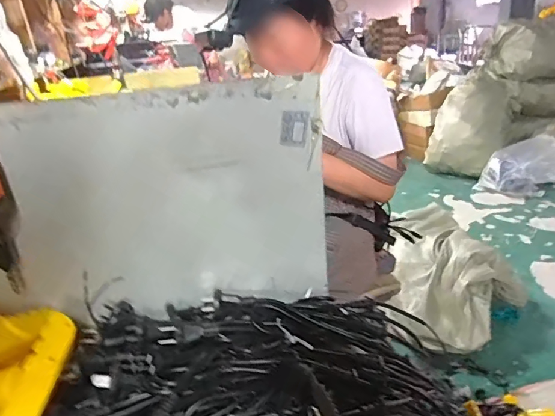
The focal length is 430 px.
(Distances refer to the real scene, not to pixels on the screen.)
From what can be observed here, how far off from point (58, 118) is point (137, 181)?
0.300 feet

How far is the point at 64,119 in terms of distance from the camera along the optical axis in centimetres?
41.2

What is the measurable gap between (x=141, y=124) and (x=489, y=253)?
1.453m

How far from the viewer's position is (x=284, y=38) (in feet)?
2.834

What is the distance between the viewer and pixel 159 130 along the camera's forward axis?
43.6 centimetres

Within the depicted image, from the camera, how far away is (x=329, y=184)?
3.038ft

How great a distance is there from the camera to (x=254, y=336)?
46.7 centimetres

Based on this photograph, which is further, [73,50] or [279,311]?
[73,50]

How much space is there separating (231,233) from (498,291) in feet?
5.419

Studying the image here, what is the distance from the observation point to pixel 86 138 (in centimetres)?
42.6

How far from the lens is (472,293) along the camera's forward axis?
1490mm

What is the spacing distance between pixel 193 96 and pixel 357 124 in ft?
1.880

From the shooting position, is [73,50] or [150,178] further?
[73,50]

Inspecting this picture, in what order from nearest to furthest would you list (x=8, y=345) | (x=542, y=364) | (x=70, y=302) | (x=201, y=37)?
(x=8, y=345)
(x=70, y=302)
(x=201, y=37)
(x=542, y=364)

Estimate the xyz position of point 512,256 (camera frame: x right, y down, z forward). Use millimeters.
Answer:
(1228, 253, 2183)

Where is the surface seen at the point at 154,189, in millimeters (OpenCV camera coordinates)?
(-129, -19, 466)

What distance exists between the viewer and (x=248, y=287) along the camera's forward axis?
20.98 inches

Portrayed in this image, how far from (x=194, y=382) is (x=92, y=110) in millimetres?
274

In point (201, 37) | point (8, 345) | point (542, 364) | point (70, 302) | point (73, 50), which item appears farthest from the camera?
point (73, 50)

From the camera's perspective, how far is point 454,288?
148.9 centimetres

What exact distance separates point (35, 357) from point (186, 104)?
0.879 feet

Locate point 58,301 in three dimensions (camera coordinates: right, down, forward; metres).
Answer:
(-0.235, 0.100, 0.480)

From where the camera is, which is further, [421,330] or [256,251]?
[421,330]
